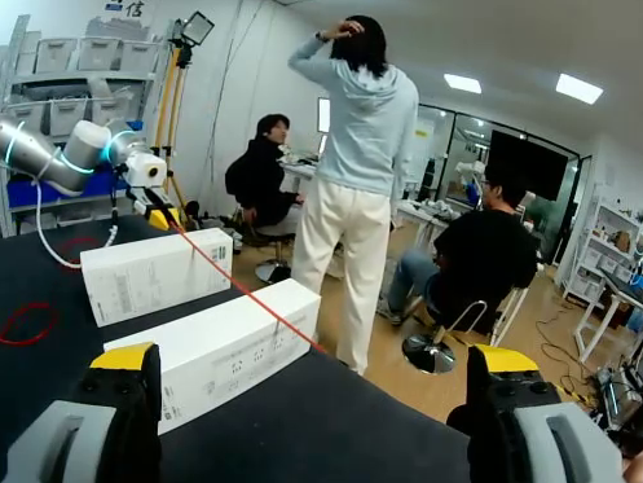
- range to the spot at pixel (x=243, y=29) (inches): 82.9
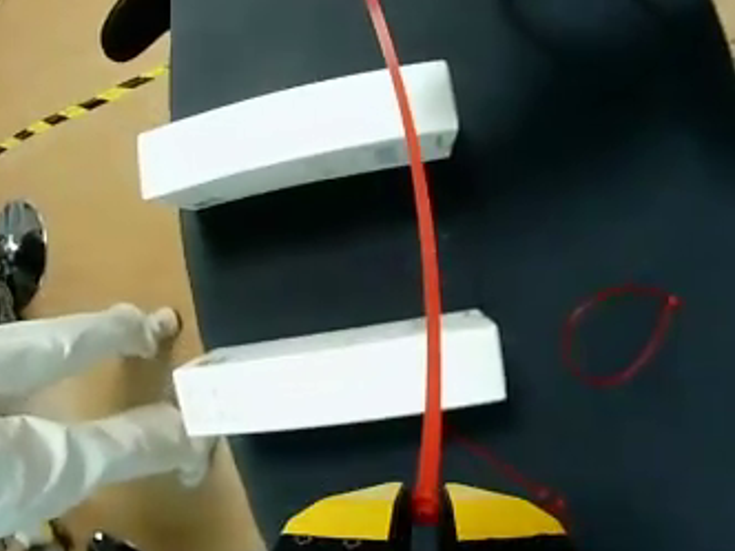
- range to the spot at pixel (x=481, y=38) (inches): 17.7
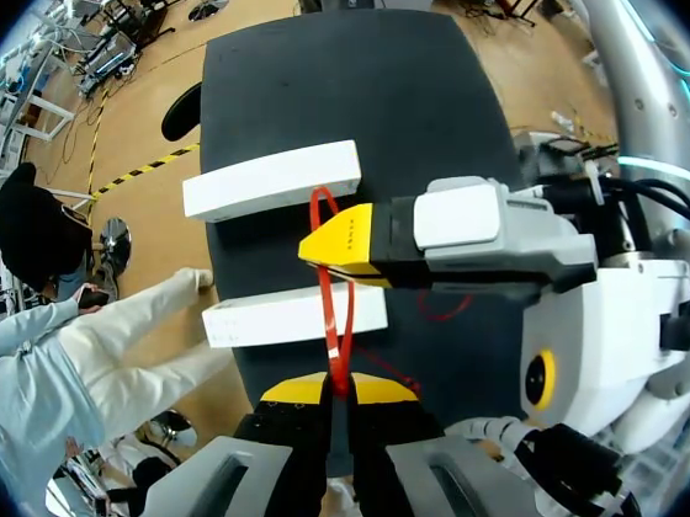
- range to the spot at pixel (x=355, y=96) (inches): 18.1
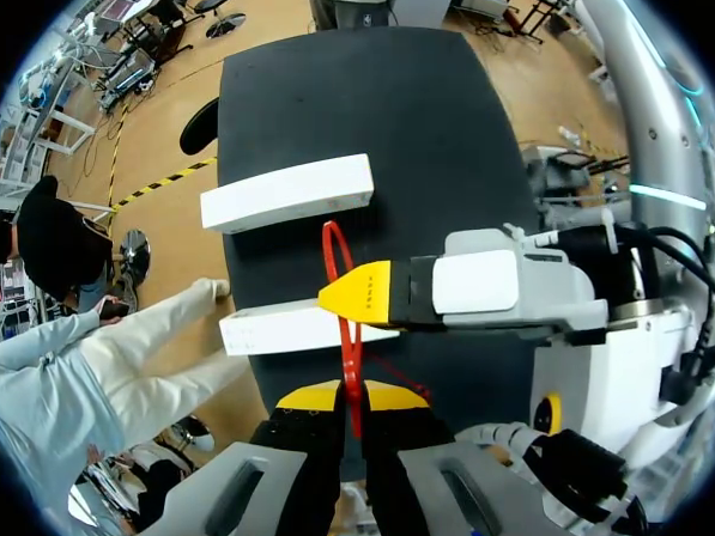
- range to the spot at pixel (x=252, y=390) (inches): 50.6
